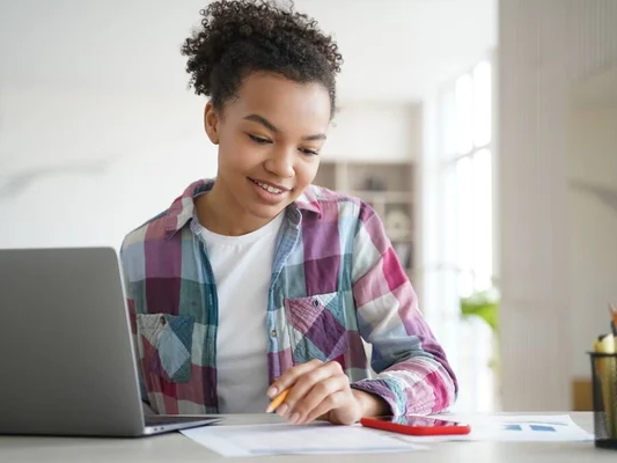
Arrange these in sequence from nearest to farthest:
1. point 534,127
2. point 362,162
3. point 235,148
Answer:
1. point 235,148
2. point 534,127
3. point 362,162

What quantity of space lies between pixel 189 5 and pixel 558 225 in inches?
150

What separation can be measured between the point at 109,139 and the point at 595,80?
648cm

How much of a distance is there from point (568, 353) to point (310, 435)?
1.86 m

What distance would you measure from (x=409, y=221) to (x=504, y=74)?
18.6 feet

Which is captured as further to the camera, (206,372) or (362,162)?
(362,162)

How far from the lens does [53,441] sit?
1032 mm

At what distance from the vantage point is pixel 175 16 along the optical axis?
6235 millimetres

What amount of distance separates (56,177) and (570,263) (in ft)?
21.2

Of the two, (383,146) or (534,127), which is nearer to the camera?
(534,127)

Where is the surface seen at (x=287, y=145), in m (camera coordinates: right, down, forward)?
(-0.03, -0.14, 1.43)

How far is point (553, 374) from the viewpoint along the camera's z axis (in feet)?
9.34

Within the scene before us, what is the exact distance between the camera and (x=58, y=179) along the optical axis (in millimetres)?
8336

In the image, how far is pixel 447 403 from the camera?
141 centimetres

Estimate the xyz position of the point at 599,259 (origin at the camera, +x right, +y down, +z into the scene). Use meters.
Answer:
(0.85, 0.08, 2.60)

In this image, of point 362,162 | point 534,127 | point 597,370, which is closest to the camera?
point 597,370

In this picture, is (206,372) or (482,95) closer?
(206,372)

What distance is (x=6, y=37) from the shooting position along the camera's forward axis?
6804mm

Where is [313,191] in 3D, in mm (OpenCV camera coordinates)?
(9, -75, 1673)

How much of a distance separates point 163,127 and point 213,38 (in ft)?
23.4

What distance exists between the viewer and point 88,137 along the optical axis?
8.40 m

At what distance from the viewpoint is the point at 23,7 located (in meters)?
6.05

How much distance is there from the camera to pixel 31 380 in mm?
1001
